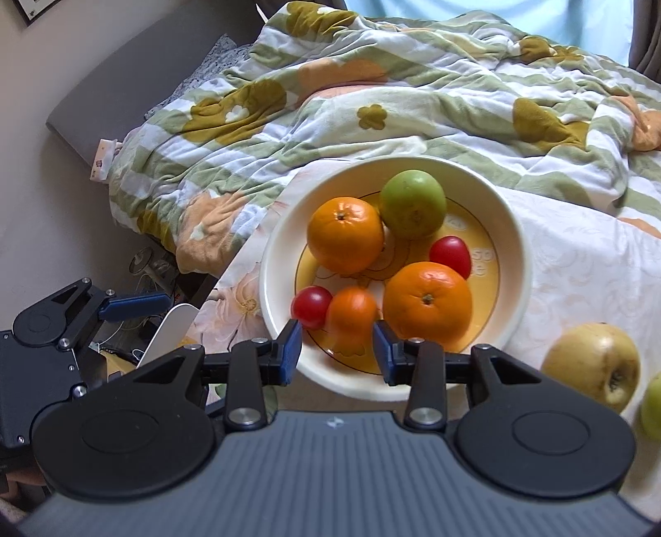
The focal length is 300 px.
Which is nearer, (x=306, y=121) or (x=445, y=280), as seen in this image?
(x=445, y=280)

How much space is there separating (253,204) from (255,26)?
1.145 metres

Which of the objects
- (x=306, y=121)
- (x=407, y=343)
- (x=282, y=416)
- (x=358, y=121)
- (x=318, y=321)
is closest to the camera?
(x=282, y=416)

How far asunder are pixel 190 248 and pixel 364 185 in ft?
1.625

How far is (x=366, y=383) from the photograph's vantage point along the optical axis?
17.3cm

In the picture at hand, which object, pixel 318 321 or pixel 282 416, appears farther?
pixel 318 321

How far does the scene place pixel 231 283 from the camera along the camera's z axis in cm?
27.2

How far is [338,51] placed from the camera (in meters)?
0.705

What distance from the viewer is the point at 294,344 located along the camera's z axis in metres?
0.119

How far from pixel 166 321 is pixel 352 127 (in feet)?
1.713

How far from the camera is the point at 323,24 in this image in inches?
28.69

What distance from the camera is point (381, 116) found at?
583 mm

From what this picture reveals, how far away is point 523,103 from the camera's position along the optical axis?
464 mm

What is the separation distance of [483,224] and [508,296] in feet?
0.218

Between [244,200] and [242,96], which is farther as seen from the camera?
[242,96]

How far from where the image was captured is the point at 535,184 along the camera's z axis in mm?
381

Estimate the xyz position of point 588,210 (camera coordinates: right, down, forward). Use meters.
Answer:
(0.242, -0.042, 0.216)

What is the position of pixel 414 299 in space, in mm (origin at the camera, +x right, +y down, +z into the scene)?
(46, 26, 167)

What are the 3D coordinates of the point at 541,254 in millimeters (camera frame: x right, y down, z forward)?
(163, 0, 201)

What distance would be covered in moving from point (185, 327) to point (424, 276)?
207 mm

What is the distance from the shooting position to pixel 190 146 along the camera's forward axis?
738mm

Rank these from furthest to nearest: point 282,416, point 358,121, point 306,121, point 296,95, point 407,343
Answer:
point 296,95 → point 306,121 → point 358,121 → point 407,343 → point 282,416

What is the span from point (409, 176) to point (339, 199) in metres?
0.053
